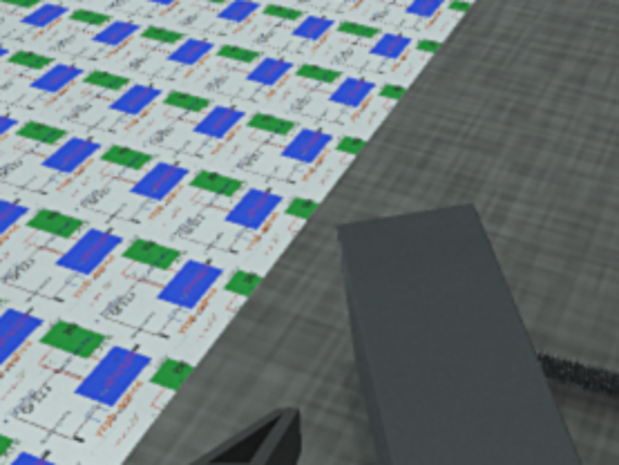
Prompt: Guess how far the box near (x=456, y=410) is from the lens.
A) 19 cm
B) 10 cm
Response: A

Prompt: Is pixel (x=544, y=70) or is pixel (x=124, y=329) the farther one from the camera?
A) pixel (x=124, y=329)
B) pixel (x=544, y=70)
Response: A

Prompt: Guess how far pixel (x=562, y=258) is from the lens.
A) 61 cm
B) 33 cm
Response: B

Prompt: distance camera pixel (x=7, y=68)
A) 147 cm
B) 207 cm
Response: B

